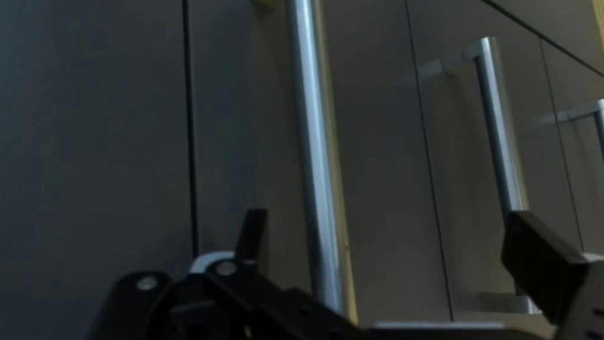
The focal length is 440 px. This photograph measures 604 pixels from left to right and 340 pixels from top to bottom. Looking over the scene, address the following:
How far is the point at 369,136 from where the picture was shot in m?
0.241

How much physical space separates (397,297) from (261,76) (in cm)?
13.2

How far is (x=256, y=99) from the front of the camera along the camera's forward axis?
0.192 metres

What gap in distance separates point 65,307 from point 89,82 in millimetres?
72

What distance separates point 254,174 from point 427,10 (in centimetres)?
20.1

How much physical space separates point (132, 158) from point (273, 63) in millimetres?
83

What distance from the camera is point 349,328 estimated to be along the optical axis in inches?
3.40

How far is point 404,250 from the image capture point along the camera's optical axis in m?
0.240

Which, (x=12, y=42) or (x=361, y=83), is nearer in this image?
(x=12, y=42)

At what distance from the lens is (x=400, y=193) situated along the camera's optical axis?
0.249 meters

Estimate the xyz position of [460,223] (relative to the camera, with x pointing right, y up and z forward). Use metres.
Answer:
(0.103, -0.035, 0.283)

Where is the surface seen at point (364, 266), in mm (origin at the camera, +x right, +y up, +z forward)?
(31, -48, 217)

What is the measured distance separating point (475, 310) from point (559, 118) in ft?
0.884

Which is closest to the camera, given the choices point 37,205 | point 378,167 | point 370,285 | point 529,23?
point 37,205

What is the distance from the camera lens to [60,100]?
139mm

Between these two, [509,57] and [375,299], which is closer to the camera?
[375,299]

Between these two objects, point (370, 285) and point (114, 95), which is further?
point (370, 285)

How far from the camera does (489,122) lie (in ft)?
0.932

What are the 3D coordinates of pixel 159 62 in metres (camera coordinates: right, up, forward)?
(-0.053, 0.040, 0.165)

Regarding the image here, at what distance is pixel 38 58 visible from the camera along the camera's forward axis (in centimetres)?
13.8

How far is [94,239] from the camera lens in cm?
13.8

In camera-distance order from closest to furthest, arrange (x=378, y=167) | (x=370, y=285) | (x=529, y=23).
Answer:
(x=370, y=285), (x=378, y=167), (x=529, y=23)
